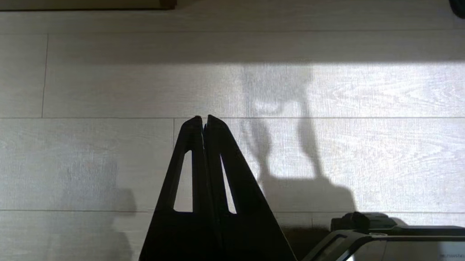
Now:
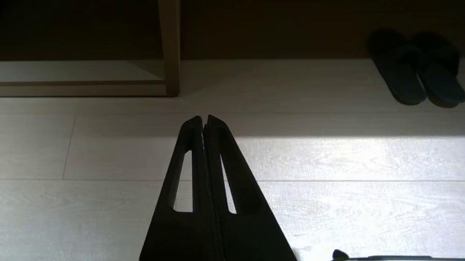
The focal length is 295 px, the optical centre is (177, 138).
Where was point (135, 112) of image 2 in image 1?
[121, 31]
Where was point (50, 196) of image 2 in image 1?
[31, 137]
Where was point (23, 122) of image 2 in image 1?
out of view
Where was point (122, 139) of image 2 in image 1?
[108, 67]
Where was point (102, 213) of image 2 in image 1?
[92, 156]
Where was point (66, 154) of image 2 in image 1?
[43, 87]
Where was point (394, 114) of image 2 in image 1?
[446, 32]
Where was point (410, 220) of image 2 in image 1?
[436, 162]
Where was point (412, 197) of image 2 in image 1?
[443, 137]
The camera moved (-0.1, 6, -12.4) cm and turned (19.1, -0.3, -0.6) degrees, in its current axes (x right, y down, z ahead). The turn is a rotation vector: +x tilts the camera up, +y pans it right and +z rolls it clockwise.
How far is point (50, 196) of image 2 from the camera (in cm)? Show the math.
In image 1: (31, 137)
Lens distortion: small
Corrected for the turn = (31, 137) rotated by (-19.1, 0.3, 0.6) degrees = (24, 237)
Shift in y = 237 − 196 = 41 px
Pixels from centre = 237 − 138 = 99 px
Depth = (focal length × move down − pixels from centre × move ahead) ÷ shift = (295 × 6 − 99 × (-12.4)) ÷ 41 = (1770 − (-1227.6)) ÷ 41 = 2997.6 ÷ 41 = 73.1 cm
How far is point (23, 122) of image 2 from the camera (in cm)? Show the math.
In image 1: out of view, so can't triangulate
Depth ≈ 83.1 cm
